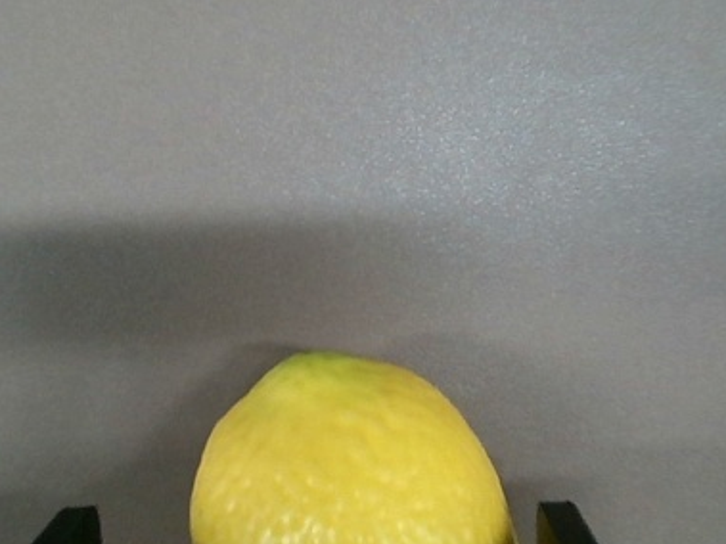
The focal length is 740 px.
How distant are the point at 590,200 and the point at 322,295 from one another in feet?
0.22

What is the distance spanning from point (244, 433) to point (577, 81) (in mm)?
108

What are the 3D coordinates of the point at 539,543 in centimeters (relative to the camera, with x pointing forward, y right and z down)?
(14.6, 3.5, 5.3)

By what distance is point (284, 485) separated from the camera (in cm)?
13.3

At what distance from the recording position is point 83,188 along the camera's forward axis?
6.68 inches

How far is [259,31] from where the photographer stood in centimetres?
16.7

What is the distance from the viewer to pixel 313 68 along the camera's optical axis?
0.17 meters

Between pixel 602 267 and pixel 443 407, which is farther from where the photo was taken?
pixel 602 267

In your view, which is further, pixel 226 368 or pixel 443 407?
pixel 226 368

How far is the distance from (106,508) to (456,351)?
0.09 metres

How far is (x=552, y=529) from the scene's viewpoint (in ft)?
0.45

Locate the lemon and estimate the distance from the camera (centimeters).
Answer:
(355,541), 12.8 centimeters

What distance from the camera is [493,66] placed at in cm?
16.9

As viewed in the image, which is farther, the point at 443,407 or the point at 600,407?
the point at 600,407

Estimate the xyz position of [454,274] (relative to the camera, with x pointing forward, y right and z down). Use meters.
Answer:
(0.174, 0.022, 0.001)

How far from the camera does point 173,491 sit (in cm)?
17.7

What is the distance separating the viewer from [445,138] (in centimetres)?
17.1
